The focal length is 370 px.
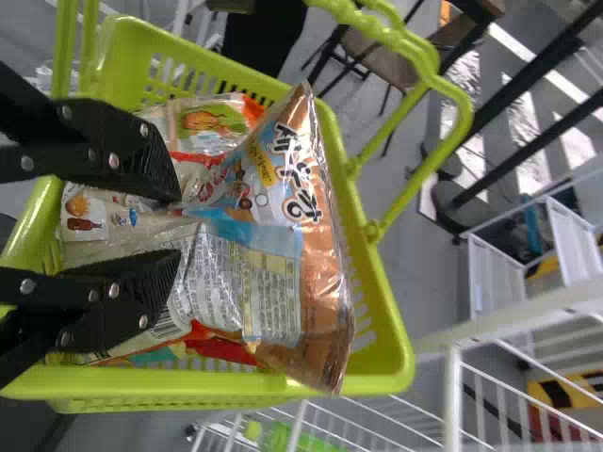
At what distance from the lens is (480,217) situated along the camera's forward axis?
205.4 centimetres

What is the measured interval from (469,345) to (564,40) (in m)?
1.661

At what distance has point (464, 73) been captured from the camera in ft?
10.268

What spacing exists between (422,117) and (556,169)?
146.6 centimetres

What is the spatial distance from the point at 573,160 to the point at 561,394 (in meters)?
2.610

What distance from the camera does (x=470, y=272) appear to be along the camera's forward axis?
1736mm

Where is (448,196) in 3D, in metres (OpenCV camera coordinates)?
(0.791, -0.152, 2.047)

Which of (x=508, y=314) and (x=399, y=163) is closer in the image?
(x=508, y=314)

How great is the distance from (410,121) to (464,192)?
63.8 cm

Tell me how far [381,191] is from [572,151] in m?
2.671

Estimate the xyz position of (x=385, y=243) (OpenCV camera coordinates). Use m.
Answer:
(0.366, 0.090, 1.699)

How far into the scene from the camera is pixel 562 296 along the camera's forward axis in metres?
0.239

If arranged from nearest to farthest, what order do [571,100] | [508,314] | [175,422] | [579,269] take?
[508,314] < [175,422] < [579,269] < [571,100]

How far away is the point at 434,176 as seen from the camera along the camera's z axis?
216.5cm

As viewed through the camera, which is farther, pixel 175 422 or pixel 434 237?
pixel 434 237

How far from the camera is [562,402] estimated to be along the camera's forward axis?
1507 millimetres

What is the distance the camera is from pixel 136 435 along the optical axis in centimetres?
94.9

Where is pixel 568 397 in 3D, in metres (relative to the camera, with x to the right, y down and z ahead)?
(1.064, 0.708, 1.490)

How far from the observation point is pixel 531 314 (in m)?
0.254

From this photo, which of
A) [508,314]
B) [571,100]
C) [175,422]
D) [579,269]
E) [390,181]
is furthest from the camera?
[571,100]

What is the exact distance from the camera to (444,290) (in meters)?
1.719

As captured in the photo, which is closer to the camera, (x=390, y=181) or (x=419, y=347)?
(x=419, y=347)

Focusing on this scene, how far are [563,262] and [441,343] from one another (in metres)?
1.365
